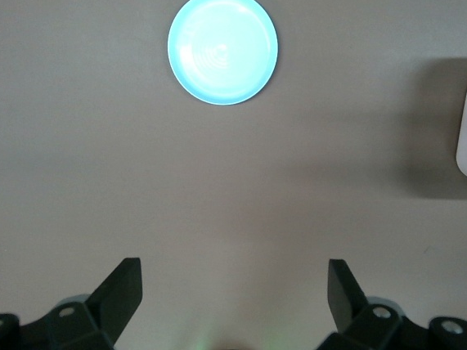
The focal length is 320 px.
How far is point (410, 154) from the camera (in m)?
0.583
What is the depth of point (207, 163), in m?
0.597
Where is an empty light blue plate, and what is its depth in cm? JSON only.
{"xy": [223, 48], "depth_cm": 54.4}
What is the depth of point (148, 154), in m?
0.596
